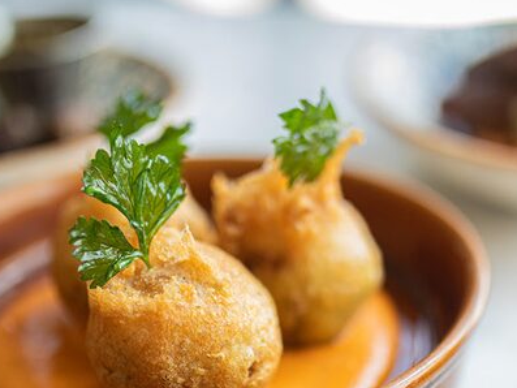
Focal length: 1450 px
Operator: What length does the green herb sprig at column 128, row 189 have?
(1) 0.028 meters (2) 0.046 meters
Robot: 2
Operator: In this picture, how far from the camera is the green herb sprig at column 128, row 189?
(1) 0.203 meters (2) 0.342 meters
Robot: 2
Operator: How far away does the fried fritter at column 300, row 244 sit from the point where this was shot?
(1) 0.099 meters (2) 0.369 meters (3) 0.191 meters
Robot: 2
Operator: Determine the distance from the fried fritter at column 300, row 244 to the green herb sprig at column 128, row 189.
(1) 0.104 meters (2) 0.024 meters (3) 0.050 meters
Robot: 3
